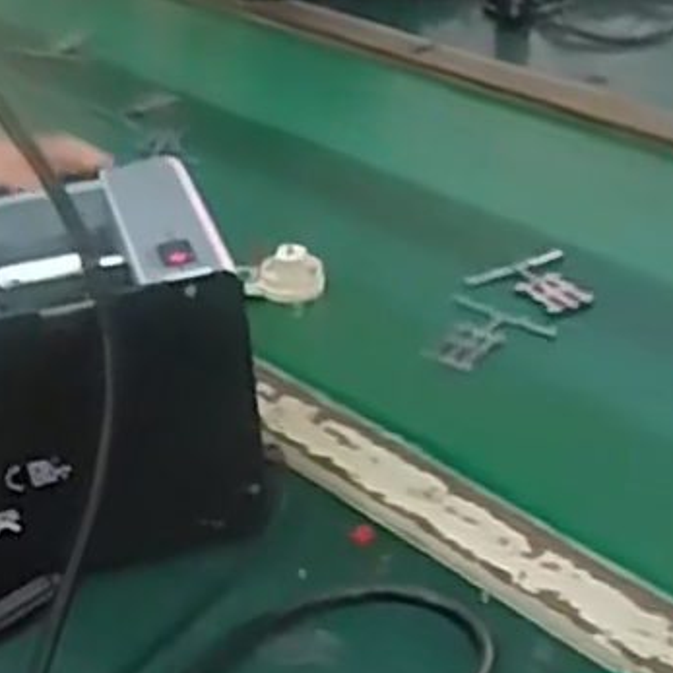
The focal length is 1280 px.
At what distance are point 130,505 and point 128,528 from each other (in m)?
0.013

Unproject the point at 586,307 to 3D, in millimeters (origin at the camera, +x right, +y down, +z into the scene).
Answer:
(150, -17, 781)

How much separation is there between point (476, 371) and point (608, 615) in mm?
212

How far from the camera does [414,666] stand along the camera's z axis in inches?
20.70

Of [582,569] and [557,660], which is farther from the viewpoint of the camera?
[582,569]

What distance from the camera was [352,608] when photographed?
0.557 meters

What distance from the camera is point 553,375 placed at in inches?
28.67

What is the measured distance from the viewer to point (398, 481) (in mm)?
629

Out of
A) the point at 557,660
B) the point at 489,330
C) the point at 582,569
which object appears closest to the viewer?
the point at 557,660

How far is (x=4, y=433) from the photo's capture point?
0.543 m

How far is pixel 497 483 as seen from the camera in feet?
2.129

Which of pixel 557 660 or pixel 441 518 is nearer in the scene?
pixel 557 660

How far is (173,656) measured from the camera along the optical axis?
0.536 metres

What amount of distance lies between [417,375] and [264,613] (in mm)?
211

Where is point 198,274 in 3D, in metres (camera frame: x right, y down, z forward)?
(-0.057, -0.025, 0.536)

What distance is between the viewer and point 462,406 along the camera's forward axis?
70.5 cm

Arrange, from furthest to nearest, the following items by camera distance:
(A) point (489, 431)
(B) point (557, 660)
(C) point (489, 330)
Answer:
(C) point (489, 330)
(A) point (489, 431)
(B) point (557, 660)

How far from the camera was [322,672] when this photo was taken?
20.65 inches

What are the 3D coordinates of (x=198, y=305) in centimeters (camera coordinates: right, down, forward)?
(-5.6, -1.2, 52.9)

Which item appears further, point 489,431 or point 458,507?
point 489,431

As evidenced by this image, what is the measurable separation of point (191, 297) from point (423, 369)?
0.233m

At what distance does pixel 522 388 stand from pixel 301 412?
0.415ft

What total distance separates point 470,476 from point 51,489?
216 millimetres
